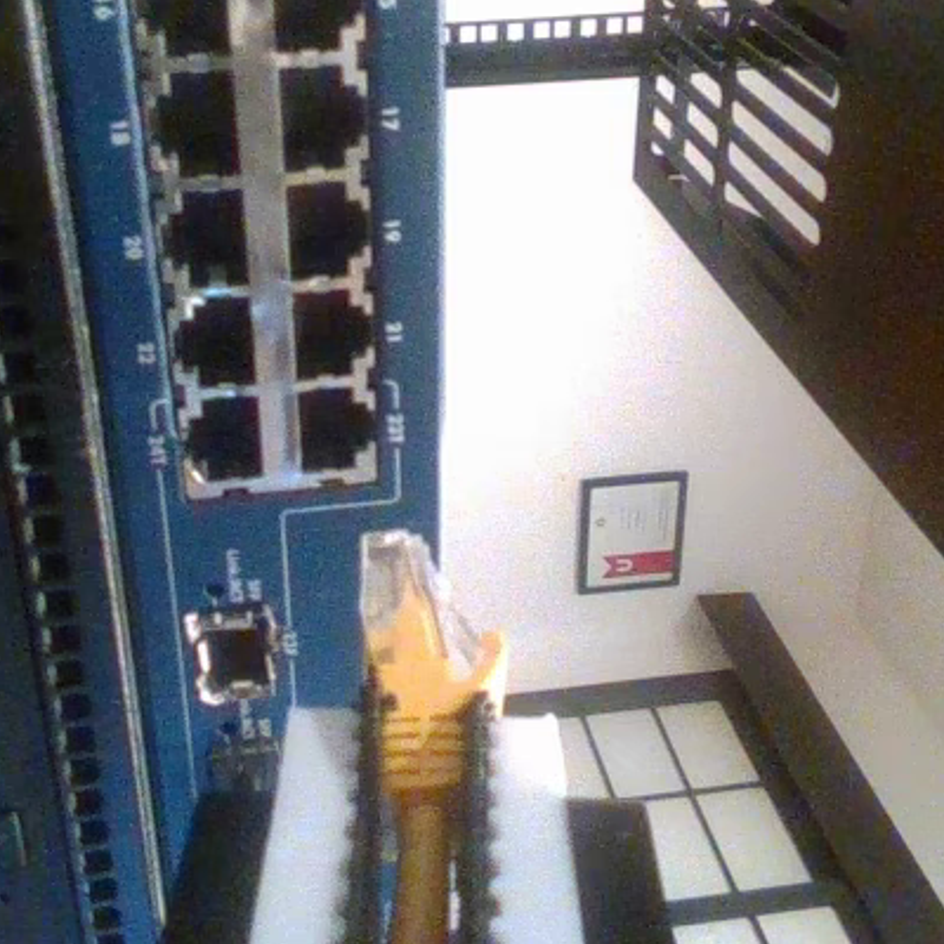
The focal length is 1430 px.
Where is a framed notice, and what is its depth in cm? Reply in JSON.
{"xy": [633, 532], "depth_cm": 352.4}
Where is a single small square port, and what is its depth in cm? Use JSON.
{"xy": [234, 654], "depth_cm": 20.2}
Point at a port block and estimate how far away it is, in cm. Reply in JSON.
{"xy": [251, 178], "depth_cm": 16.9}
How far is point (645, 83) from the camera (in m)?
0.601
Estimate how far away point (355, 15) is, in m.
0.162
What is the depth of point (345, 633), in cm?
20.5
